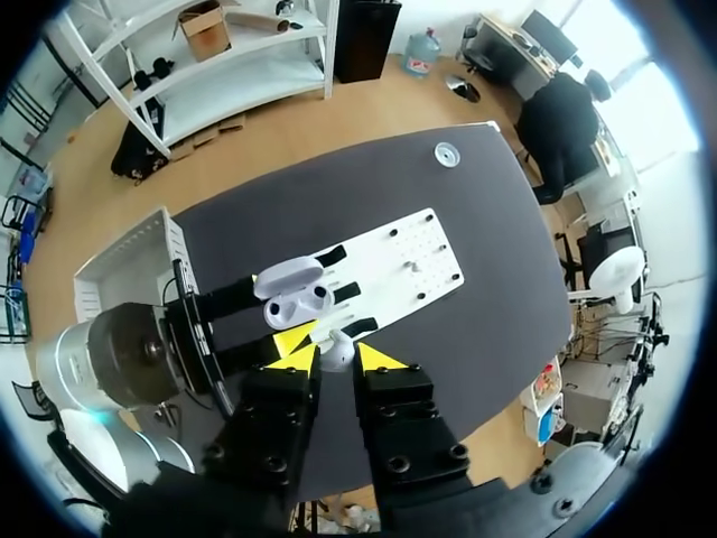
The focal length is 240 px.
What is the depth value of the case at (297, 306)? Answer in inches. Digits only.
6.1

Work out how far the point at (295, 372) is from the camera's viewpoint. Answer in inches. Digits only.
3.4

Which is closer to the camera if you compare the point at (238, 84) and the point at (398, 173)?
point at (398, 173)

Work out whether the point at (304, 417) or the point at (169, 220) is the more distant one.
point at (169, 220)

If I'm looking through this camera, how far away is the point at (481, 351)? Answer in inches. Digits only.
15.7

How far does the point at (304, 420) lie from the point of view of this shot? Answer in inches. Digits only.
2.7

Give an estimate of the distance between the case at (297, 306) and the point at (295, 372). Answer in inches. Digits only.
2.8

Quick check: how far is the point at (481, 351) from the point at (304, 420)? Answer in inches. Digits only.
18.0

